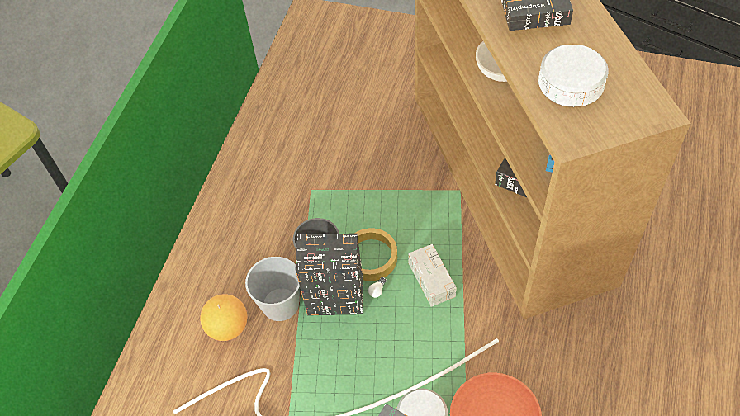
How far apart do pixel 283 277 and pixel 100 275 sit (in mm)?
388

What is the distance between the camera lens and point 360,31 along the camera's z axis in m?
1.753

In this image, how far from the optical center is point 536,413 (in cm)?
123.9

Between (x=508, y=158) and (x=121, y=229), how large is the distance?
2.604ft

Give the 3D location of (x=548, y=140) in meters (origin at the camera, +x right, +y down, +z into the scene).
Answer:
(0.224, -0.084, 1.016)

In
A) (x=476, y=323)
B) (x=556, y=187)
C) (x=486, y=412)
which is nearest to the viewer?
(x=556, y=187)

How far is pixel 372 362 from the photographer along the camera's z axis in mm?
1326

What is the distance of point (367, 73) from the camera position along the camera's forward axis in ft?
5.523

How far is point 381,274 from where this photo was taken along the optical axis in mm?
1400

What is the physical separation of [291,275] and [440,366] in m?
0.289

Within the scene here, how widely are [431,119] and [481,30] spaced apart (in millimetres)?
464

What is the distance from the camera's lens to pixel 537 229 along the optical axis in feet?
4.173

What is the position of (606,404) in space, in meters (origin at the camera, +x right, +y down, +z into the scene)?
(0.370, 0.308, 1.267)

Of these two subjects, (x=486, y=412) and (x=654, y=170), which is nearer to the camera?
(x=654, y=170)

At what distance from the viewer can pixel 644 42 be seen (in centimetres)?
261.5

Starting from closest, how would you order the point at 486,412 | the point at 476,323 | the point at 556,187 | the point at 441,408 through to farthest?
the point at 556,187, the point at 441,408, the point at 486,412, the point at 476,323

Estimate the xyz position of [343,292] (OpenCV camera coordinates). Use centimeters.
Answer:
(-4.2, 13.7, 130.8)

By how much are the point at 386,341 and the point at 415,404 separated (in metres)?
0.191

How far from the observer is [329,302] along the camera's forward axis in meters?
1.338

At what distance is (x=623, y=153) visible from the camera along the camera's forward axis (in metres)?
1.023

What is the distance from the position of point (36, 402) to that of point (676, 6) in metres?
2.092

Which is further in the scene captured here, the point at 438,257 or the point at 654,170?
the point at 438,257

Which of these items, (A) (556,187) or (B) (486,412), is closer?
(A) (556,187)
